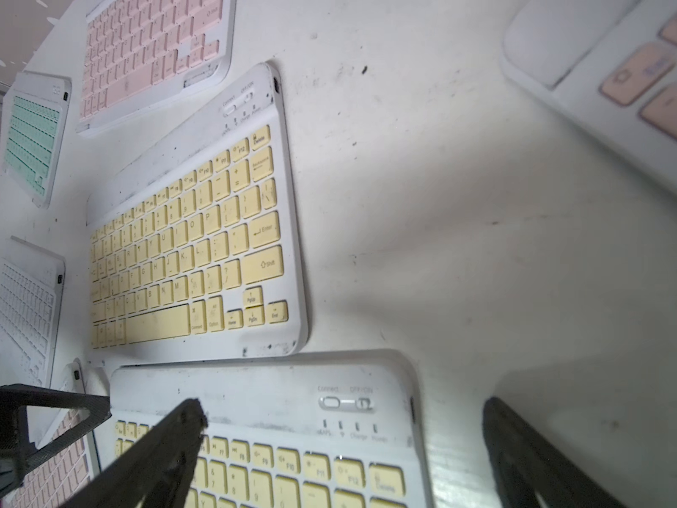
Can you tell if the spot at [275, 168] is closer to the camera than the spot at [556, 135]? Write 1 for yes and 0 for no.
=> 0
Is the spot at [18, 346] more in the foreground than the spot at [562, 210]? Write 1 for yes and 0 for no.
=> 0
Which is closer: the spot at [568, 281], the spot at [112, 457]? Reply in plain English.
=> The closer one is the spot at [568, 281].
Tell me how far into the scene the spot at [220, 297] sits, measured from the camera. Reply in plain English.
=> It's about 16.6cm away.
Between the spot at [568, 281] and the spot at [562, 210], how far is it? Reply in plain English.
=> Estimated: 2.1cm.
